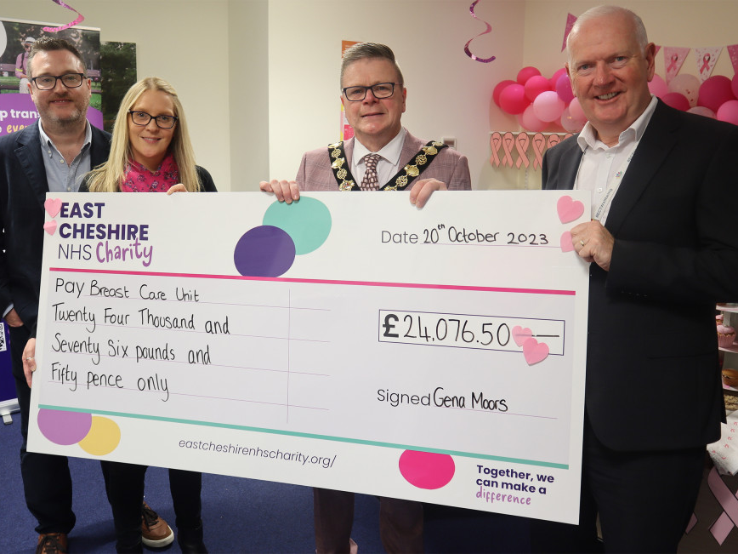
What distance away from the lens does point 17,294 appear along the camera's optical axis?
201 cm

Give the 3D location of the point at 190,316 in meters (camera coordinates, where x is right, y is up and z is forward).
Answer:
(-0.48, -0.10, 1.48)

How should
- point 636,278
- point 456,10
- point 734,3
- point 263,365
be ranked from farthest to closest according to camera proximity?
point 456,10, point 734,3, point 263,365, point 636,278

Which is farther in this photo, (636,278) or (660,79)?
(660,79)

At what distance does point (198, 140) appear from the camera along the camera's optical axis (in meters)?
4.79

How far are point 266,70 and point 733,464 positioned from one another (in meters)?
3.57

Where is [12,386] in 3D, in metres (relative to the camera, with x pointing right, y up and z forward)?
(-2.31, -0.71, 3.62)

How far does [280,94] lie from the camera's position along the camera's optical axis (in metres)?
4.00

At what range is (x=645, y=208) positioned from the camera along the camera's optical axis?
1245 millimetres

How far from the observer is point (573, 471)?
1.23 m

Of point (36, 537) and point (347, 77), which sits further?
point (36, 537)

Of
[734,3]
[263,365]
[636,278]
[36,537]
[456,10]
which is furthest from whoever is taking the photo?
[456,10]

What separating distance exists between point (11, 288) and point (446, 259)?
5.43 feet

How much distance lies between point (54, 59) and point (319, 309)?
1.39 m

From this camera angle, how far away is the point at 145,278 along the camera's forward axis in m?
1.52

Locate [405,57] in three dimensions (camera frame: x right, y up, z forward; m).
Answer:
(0.29, 1.73, 4.40)

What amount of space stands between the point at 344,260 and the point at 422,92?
347 cm

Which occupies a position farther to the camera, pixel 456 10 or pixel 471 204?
pixel 456 10

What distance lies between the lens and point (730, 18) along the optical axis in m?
3.53

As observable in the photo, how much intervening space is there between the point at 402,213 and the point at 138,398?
87cm

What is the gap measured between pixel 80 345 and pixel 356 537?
4.79ft

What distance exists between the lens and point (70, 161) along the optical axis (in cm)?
205

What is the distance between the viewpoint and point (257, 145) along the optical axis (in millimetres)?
4293
